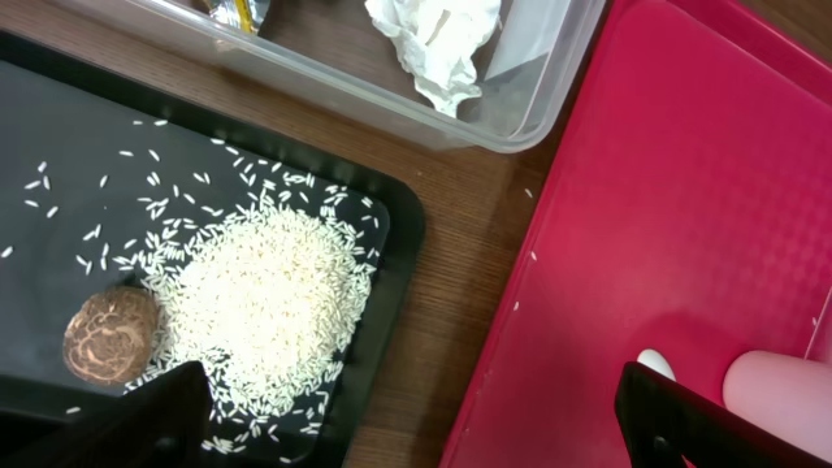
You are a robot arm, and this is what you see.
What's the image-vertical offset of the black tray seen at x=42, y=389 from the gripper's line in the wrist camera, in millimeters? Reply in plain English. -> Estimate: 91 millimeters down.
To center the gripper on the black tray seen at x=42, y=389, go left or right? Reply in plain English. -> left
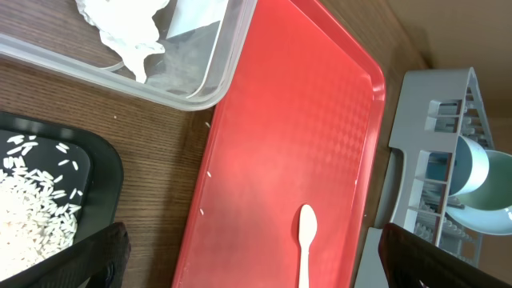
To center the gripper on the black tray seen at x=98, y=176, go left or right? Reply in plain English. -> left
